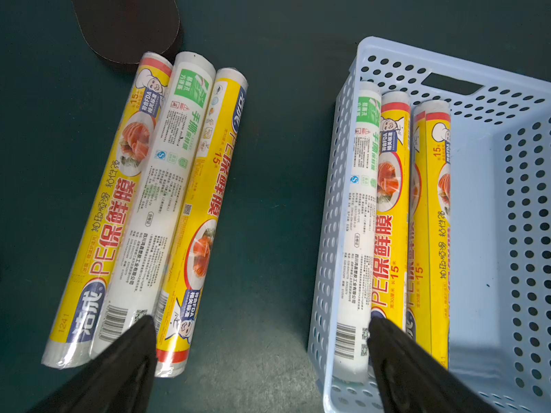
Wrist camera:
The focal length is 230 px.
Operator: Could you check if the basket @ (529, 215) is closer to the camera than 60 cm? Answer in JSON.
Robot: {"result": true}
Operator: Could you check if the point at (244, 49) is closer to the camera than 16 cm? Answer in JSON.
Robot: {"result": false}
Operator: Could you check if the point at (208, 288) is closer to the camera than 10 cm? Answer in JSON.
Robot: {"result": false}
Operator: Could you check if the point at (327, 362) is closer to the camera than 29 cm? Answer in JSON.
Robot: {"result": true}
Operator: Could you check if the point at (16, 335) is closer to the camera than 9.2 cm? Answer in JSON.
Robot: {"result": false}
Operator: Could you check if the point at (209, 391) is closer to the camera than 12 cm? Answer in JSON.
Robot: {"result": false}
